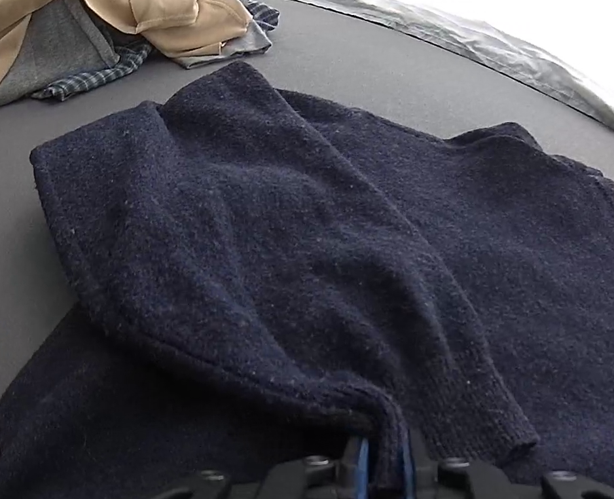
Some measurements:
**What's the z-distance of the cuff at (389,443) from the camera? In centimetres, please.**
Depth: 12 cm.

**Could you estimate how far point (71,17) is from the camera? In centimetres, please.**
Point (71,17) sits about 36 cm away.

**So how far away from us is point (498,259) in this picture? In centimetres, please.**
24 cm, roughly.

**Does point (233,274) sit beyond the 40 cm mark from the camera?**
no

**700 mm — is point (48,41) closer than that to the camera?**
yes

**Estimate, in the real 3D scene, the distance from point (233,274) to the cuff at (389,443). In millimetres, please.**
Straight line: 84 mm.

